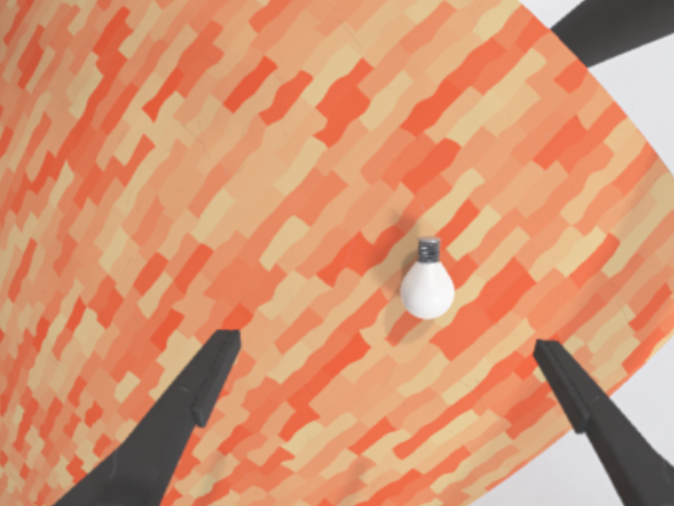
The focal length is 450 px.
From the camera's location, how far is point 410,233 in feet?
0.882

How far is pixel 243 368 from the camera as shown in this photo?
311 mm

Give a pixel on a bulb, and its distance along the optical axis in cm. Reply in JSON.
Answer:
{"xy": [427, 281], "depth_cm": 24.5}

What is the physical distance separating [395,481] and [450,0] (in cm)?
34.0

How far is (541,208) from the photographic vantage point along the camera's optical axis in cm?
25.1

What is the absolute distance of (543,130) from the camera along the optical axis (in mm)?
241

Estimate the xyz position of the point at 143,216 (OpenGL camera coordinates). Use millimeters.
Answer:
(-138, 26, -297)

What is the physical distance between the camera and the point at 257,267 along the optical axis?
0.953 ft

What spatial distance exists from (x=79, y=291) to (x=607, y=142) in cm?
40.0

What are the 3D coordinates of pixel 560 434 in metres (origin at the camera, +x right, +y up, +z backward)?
(0.165, -0.136, -0.284)

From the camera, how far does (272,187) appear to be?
0.907 feet

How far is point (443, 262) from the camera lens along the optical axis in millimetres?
270

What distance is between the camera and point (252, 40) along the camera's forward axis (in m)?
0.257

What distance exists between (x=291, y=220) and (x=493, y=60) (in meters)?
0.159
